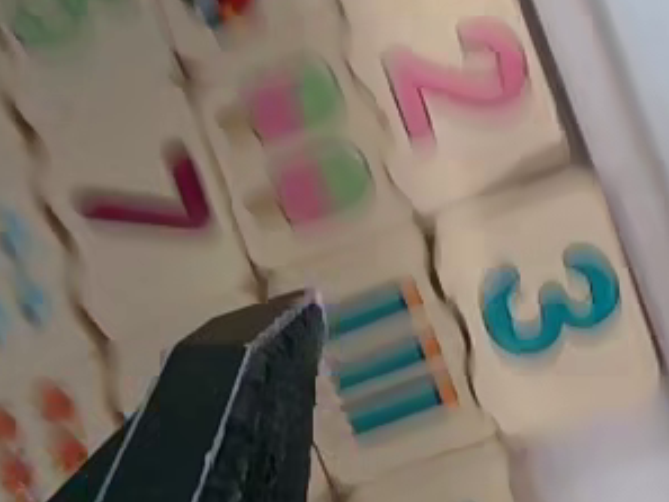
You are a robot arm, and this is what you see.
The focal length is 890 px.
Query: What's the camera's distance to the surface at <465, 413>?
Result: 13.5 cm
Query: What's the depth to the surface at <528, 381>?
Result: 13.4 cm
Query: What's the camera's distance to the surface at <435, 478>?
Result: 13.6 cm
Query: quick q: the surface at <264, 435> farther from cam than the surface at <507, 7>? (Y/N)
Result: N
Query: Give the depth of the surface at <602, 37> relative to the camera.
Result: 13.4 cm
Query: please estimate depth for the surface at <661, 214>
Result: 13.2 cm
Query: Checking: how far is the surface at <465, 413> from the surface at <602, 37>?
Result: 6.3 cm
